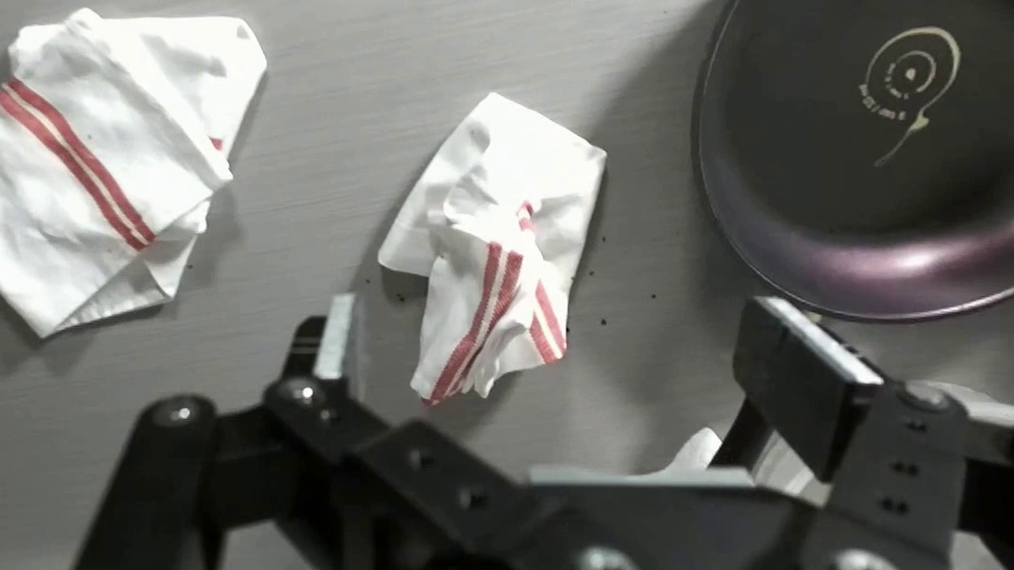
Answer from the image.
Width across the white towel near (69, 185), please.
Approx. 15.5cm.
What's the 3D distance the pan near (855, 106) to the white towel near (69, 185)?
Approx. 53.0cm.
